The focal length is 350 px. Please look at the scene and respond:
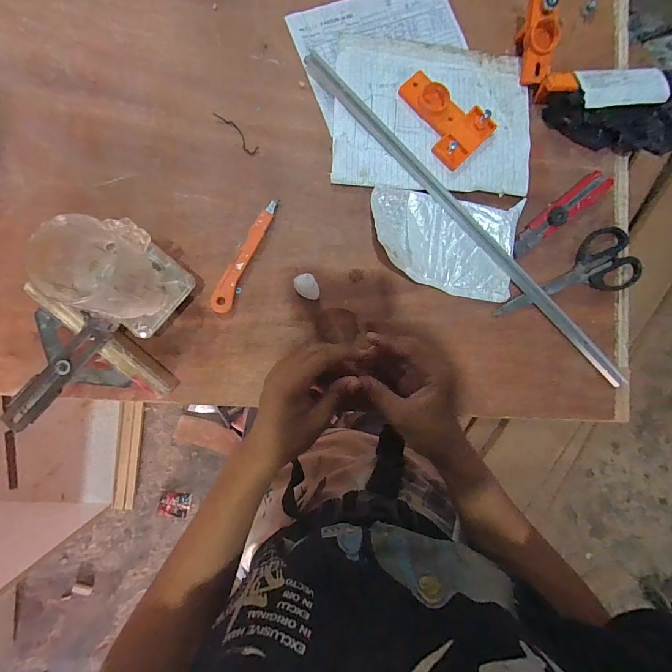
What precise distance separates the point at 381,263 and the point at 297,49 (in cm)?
27.8

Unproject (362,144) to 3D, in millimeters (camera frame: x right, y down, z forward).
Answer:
(32, -229, 420)

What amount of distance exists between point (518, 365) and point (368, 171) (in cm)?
30.0

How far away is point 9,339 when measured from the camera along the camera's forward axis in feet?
1.241

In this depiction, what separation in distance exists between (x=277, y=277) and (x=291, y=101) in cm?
21.6

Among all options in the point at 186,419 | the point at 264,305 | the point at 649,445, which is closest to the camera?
the point at 264,305

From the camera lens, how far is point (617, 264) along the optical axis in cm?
44.4

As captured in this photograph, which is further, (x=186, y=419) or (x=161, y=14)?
(x=186, y=419)

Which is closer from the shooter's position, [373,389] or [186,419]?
[373,389]

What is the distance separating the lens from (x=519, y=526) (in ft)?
1.154

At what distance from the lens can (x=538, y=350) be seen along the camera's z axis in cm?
44.0

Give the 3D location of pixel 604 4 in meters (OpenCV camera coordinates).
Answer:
(0.354, -0.437, 0.464)

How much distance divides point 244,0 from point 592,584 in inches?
79.25

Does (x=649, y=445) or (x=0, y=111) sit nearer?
(x=0, y=111)

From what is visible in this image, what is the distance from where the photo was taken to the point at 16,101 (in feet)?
1.280

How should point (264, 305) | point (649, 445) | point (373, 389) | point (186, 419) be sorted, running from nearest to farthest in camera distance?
point (373, 389), point (264, 305), point (186, 419), point (649, 445)

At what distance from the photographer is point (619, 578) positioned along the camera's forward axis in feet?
4.508

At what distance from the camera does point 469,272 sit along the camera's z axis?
42.5 centimetres

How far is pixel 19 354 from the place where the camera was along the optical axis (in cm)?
38.0

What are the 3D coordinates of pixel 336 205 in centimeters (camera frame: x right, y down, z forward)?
(0.0, -15.6, 42.3)

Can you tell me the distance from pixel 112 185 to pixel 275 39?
0.855 feet

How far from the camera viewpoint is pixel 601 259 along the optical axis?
443 mm

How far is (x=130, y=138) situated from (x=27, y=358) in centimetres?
27.0
